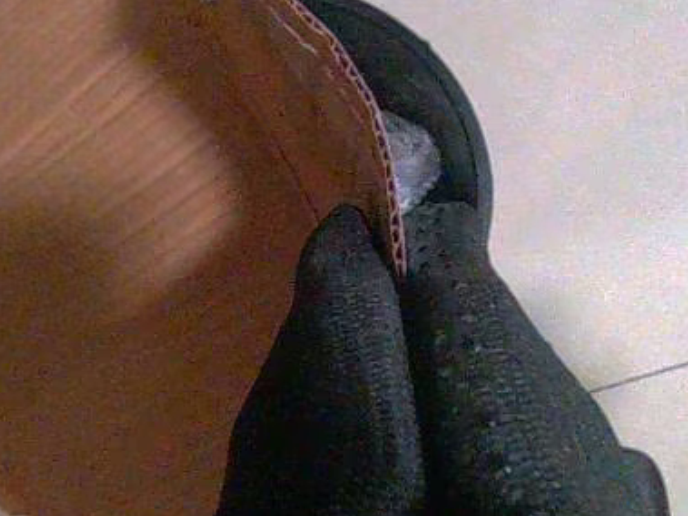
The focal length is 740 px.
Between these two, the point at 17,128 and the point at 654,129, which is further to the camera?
the point at 654,129

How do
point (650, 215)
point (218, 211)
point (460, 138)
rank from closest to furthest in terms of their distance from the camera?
point (218, 211) < point (460, 138) < point (650, 215)

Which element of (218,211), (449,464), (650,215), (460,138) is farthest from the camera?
(650,215)

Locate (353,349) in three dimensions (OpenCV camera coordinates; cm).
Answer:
(0.1, 0.8, 6.4)

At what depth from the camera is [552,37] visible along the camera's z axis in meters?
0.735

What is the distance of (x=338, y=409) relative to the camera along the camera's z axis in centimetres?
6.0

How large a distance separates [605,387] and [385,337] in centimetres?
67.4

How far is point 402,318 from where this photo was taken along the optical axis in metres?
0.072

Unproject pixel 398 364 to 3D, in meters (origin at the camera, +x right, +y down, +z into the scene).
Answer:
(0.005, 0.009, 0.064)

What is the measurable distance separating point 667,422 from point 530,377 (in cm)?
69.9

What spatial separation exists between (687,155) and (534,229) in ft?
0.597

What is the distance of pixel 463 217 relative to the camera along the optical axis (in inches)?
3.45

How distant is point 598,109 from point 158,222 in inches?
25.44

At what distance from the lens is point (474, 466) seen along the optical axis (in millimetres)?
58

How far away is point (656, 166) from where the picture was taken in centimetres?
72.9

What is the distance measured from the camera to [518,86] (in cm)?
72.3

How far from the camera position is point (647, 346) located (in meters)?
0.699

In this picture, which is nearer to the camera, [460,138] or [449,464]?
[449,464]

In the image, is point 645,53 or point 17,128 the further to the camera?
point 645,53

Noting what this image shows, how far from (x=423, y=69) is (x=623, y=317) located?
0.359 meters

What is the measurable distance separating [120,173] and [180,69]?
29 mm

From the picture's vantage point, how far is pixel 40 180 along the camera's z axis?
18.9cm

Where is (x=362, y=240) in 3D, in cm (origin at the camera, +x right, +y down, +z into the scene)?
(0.2, -0.2, 7.9)
